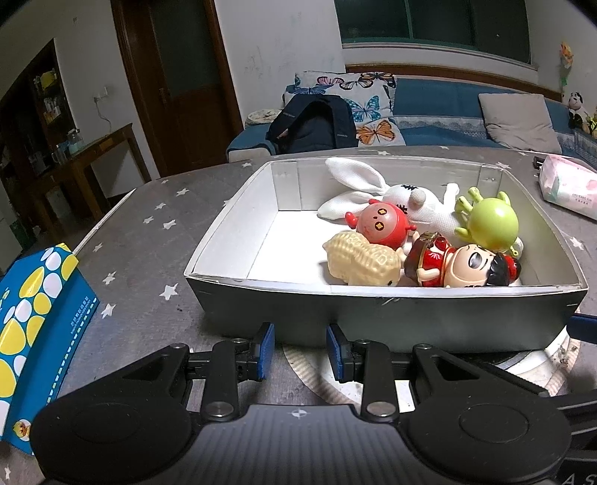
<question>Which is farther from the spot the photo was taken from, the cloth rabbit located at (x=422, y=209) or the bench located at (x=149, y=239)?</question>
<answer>bench</answer>
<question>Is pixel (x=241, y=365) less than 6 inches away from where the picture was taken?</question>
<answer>yep</answer>
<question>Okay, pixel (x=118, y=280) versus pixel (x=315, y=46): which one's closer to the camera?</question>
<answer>pixel (x=118, y=280)</answer>
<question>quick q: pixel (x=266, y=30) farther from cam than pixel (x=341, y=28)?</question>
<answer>nope</answer>
